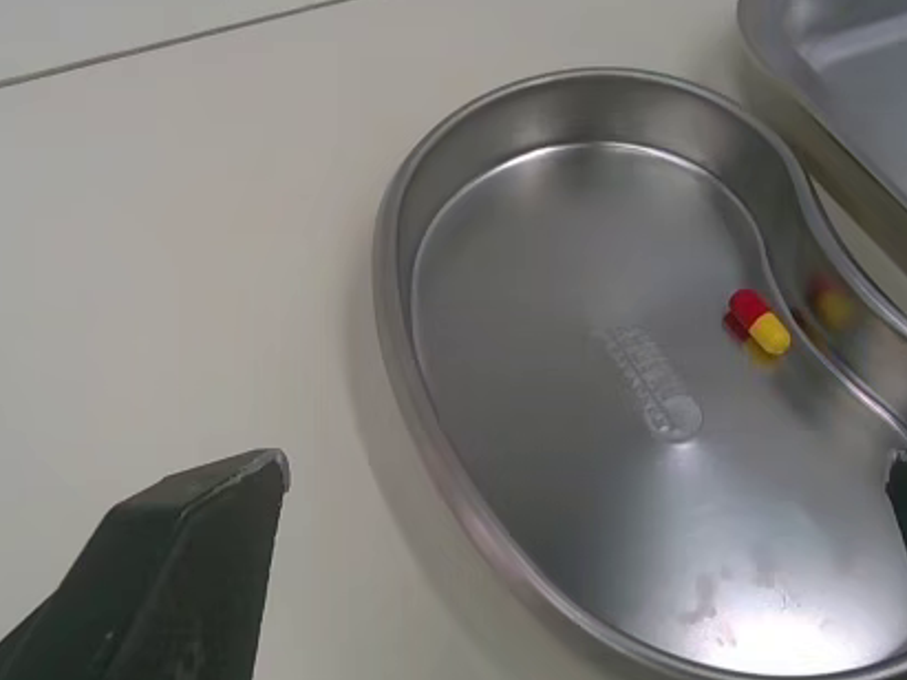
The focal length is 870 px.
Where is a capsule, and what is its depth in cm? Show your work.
Position in the image: (753, 312)
Opposite edges: (735, 293), (784, 349)
Size in pixels = √((784 − 735)² + (349 − 293)²) = 74 px
Real size ≈ 1.9 cm
Distance = focal length × real size / size in pixels = 870 × 1.9 / 74 = 22.3 cm
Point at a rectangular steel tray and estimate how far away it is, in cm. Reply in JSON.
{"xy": [903, 32], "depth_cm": 29.7}
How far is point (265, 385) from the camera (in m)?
0.204
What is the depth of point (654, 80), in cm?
24.0
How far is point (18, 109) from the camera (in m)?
0.268
